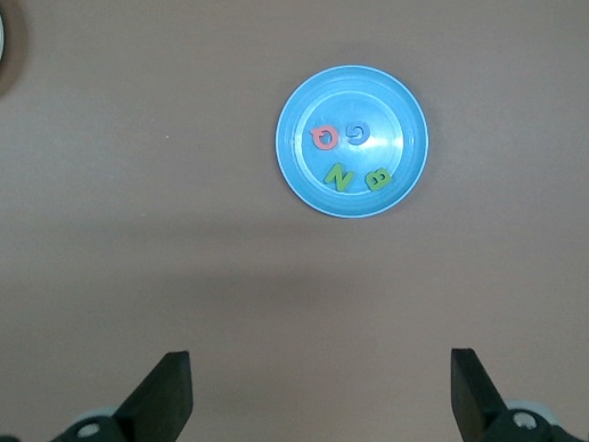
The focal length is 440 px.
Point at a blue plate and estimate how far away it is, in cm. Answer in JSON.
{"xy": [351, 129], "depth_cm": 58.9}
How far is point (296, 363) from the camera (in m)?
0.610
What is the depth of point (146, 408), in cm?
11.6
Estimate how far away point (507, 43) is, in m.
0.589
